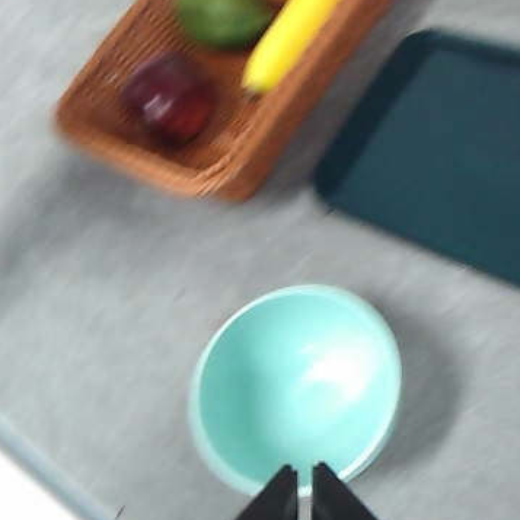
The off-center distance of the plum near (169, 96) from the gripper centerline is ten centimetres to the left.
The teal bowl near (296, 388) sits twenty-nine centimetres from the gripper's fingertips.
In the gripper frame, the vertical correction needed to align with the plum near (169, 96) is six centimetres up.
